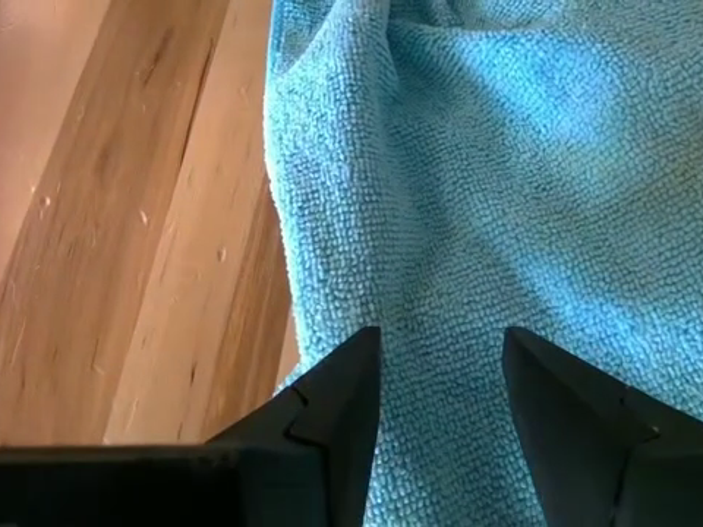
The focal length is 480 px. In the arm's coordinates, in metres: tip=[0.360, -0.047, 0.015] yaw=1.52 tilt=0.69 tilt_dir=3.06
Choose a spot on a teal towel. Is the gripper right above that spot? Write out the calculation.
Teal towel: pixel (554, 170)
Going straight down, the gripper lands at: (443, 361)
Gap right in the image ≈ 0.036 m
Gap up in the image ≈ 0.059 m
Image right, in the arm's axes = (cos(yaw), sin(yaw)) = (cos(1.52), sin(1.52)) = (0.051, 0.999)
Image up, in the arm's axes = (-sin(yaw), cos(yaw)) = (-0.999, 0.051)
Move = gap right × image right + gap up × image up = 0.036 × (0.051, 0.999) + 0.059 × (-0.999, 0.051) = (-0.057, 0.039) m
New position = tip + move = (0.360, -0.047) + (-0.057, 0.039) = (0.303, -0.008) m
Distance to move = √((-0.057)² + 0.039²) = 0.069 m
Lined up (within 0.02 m)? 0.069 ≥ 0.02, so no
